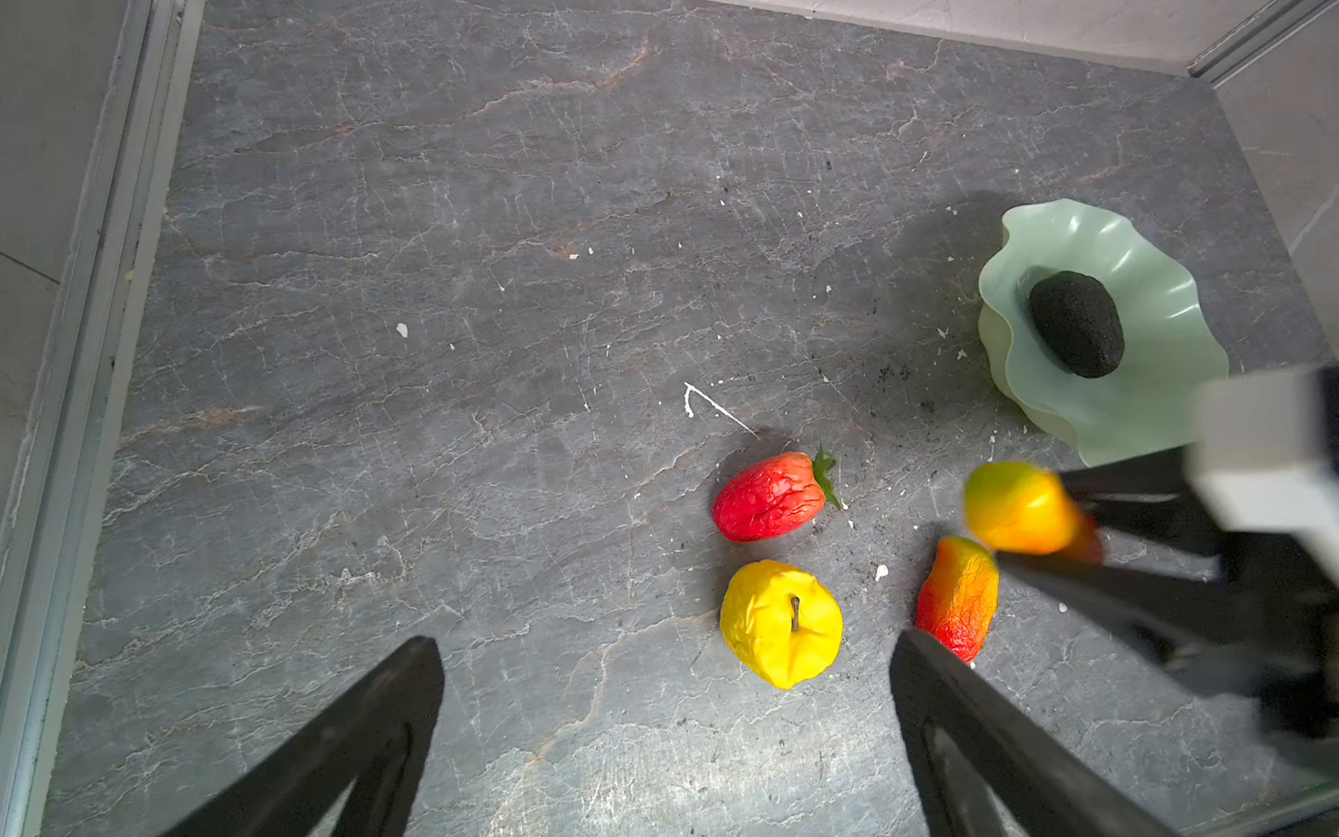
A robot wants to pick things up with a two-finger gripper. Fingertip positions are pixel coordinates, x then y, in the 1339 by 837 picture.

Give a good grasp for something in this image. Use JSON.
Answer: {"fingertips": [[751, 696], [785, 549]]}

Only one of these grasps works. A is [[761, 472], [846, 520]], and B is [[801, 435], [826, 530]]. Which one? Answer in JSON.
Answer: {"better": "B", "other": "finger_hits_object"}

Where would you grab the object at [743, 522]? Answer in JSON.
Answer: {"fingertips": [[715, 476], [810, 529]]}

